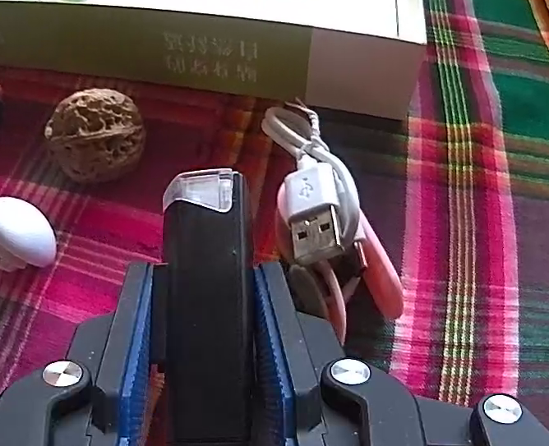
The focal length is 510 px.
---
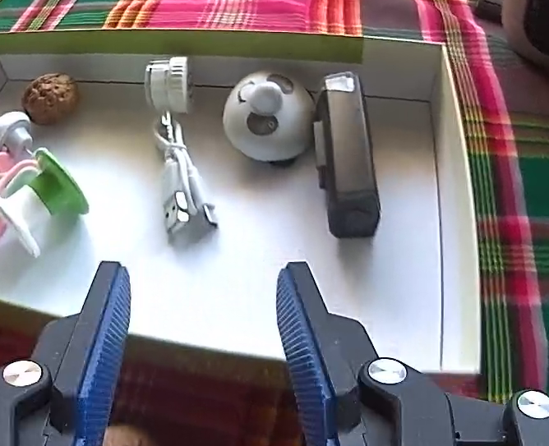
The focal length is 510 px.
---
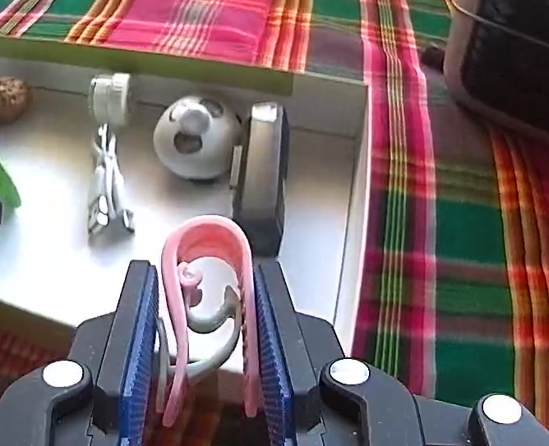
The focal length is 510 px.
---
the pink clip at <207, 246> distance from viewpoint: 12.1 centimeters
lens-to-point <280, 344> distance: 9.2 centimeters
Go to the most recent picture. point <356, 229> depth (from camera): 19.6 centimeters
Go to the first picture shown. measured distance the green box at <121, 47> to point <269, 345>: 12.6 centimeters
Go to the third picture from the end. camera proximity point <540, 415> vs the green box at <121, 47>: point <540, 415>
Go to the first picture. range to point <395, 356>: 13.3 centimeters
